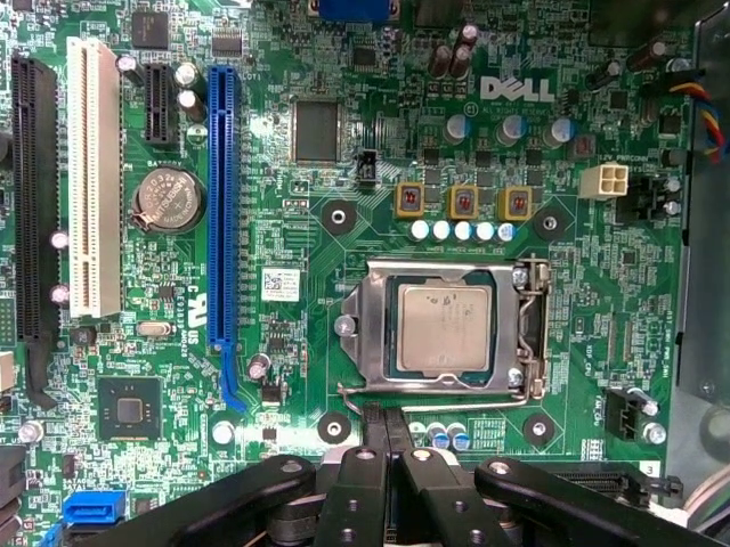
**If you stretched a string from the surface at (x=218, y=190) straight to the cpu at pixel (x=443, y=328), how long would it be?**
9 centimetres

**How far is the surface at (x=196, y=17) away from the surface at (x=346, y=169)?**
7 centimetres

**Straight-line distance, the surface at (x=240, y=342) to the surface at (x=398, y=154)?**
9 centimetres

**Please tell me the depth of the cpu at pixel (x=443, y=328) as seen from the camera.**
16 centimetres

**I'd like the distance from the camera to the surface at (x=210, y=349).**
16 centimetres

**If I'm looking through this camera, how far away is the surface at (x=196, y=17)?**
15 centimetres

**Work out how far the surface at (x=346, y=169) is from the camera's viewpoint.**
16 centimetres

